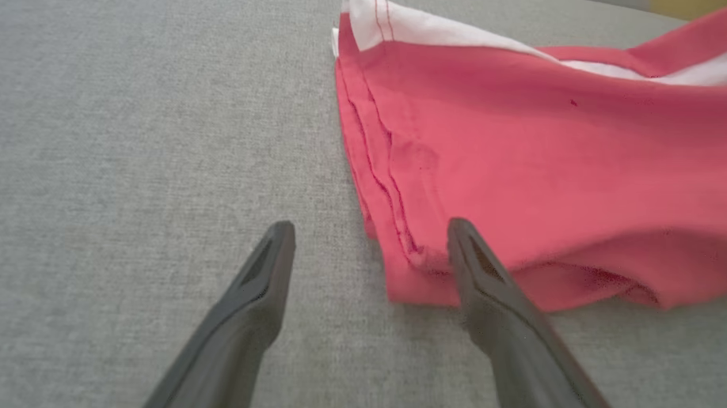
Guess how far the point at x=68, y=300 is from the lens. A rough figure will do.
Roughly 11 centimetres from the viewpoint.
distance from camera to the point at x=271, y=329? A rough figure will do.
Close to 8 centimetres.
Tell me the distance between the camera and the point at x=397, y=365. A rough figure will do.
Close to 11 centimetres.
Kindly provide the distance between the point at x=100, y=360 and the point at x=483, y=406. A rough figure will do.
Somewhere around 11 centimetres.
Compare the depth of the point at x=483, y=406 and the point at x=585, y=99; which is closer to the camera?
It's the point at x=483, y=406.
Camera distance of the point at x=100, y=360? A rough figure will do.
About 10 centimetres from the camera.
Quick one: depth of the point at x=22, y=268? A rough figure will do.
It's roughly 12 centimetres from the lens.
